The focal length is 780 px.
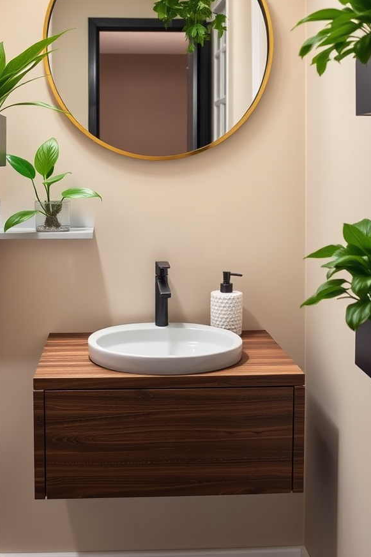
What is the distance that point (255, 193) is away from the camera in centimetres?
236

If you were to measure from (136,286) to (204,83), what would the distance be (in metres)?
0.64

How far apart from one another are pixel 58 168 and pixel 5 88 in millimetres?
647

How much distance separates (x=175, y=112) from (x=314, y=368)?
2.82 feet

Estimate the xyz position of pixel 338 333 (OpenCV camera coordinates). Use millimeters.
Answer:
(396, 141, 2036)

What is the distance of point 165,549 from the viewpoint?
2.44 m

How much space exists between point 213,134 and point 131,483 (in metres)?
1.03

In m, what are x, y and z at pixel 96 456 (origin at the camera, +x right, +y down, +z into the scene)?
(-0.22, 0.44, 1.93)

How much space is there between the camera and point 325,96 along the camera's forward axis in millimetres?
2100

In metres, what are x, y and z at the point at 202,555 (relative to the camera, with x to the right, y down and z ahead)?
(0.05, 0.85, 2.42)

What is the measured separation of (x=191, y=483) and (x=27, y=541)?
0.74 m

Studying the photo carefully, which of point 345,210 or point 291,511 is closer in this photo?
point 345,210

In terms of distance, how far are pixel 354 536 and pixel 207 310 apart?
2.61 ft

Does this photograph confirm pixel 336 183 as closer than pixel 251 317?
Yes

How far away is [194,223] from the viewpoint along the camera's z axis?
2.36 meters

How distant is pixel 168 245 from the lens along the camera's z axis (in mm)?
2359

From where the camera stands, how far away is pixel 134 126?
229cm

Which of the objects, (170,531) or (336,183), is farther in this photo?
(170,531)

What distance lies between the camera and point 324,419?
2.18 m

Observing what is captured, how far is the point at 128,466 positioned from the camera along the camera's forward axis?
1941 mm

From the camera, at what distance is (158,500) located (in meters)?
2.42
